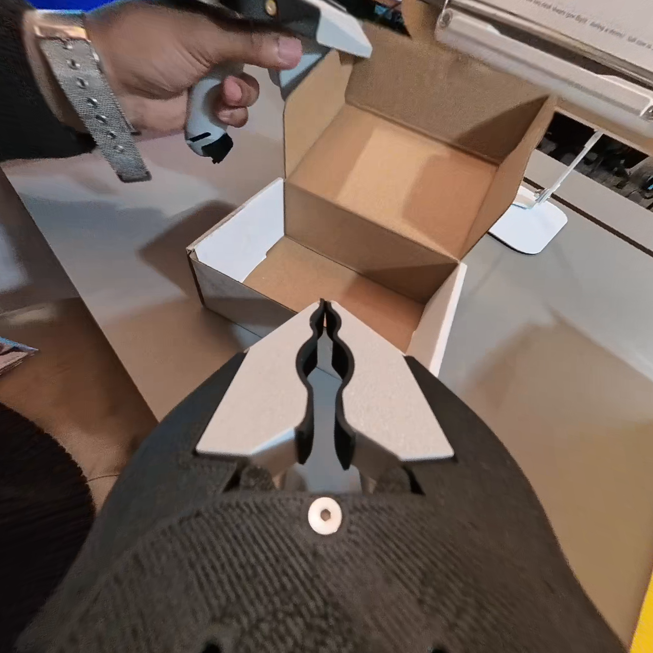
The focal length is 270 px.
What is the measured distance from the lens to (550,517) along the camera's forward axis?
0.165m

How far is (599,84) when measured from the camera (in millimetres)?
209

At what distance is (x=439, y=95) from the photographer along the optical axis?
21.7cm

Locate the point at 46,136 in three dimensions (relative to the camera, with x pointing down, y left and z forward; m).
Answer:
(-0.125, 0.185, 0.181)

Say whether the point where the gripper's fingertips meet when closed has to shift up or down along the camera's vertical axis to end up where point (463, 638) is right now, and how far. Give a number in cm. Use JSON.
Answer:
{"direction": "down", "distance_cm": 5.7}

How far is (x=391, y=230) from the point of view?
7.96 inches

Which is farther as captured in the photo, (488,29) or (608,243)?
(608,243)

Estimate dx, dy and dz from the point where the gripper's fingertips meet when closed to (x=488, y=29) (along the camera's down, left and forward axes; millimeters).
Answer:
(-241, -140, 83)

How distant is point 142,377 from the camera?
164 mm

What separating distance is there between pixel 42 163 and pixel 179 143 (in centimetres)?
12.5

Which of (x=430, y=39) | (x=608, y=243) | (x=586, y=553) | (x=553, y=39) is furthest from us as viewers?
(x=608, y=243)

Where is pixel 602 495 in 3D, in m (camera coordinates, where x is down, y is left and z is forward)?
(0.110, -0.179, 0.178)

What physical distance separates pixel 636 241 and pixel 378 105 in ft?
1.444

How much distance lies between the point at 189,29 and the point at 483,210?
0.221m

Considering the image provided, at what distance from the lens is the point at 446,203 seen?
21.5cm

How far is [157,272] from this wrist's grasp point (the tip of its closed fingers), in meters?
0.141

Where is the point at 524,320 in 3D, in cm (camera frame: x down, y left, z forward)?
(-0.6, -18.6, 25.8)

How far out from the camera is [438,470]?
0.200 ft

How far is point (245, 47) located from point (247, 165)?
0.474 feet

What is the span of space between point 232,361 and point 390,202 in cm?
18.4

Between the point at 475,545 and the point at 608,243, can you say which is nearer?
the point at 475,545

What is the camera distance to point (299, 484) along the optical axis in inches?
5.88

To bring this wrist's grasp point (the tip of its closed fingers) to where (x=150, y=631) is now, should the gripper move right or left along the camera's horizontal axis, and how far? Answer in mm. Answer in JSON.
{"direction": "left", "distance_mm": 24}

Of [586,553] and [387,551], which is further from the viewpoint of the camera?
[586,553]

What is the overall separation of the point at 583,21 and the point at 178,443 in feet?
1.252

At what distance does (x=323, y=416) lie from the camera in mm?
173

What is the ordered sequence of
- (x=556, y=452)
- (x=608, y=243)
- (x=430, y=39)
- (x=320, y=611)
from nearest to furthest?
(x=320, y=611)
(x=556, y=452)
(x=430, y=39)
(x=608, y=243)
